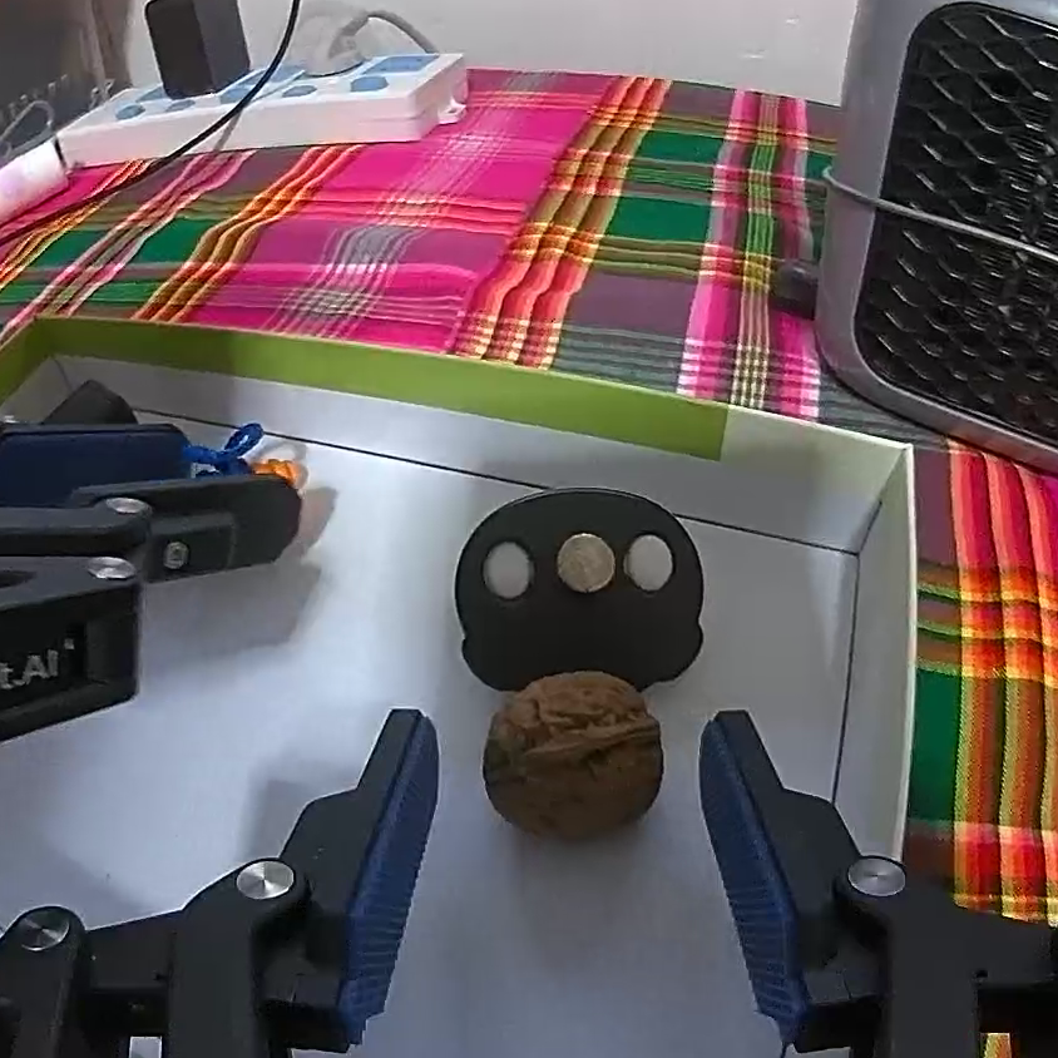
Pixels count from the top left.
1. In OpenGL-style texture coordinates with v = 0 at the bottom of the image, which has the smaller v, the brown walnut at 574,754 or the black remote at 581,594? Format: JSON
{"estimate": "the brown walnut"}
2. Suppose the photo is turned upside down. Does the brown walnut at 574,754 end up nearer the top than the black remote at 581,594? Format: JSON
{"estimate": "yes"}
